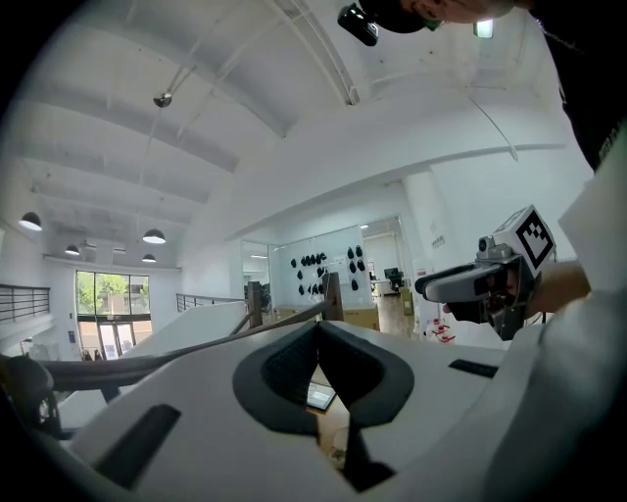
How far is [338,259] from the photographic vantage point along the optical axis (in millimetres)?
3408

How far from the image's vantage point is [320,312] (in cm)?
118.2

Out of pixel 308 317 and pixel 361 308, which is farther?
pixel 361 308

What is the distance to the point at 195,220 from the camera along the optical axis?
12.168ft

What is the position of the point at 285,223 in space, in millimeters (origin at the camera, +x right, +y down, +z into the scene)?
(-865, -801, 4327)

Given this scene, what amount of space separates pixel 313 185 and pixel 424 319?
7.741 ft

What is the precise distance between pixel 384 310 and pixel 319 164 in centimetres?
414.2

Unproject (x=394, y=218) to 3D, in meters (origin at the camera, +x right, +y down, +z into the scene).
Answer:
(1.762, -0.701, 3.002)

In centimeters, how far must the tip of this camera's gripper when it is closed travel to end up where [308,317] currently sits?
99.1

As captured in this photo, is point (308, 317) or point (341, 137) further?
point (341, 137)

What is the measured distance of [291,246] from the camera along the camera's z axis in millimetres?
4131

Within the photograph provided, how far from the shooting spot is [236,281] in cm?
292.6

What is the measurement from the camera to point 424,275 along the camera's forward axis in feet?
6.02

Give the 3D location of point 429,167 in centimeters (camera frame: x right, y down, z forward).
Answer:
(109.8, -79.1, 109.3)

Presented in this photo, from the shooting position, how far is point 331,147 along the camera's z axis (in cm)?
155.9

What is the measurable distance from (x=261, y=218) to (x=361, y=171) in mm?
1469

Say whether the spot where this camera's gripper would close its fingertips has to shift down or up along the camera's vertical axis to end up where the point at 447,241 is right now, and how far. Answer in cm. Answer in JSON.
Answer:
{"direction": "up", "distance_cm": 13.2}

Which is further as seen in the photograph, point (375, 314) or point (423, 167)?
point (375, 314)

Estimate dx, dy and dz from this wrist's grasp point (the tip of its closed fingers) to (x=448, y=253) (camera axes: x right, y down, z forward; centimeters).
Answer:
(131.6, -1.7, 106.3)

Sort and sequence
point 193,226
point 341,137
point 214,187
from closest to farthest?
point 341,137 < point 214,187 < point 193,226

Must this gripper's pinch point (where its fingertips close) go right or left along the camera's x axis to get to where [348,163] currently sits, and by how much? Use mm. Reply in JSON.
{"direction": "right", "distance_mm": 353}

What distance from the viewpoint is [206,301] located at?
3188 mm

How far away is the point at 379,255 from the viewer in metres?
6.10

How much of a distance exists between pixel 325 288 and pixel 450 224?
51.99 inches

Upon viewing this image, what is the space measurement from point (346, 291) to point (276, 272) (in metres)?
1.98

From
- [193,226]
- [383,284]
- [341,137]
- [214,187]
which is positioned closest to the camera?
[341,137]

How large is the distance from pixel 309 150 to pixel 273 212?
950 millimetres
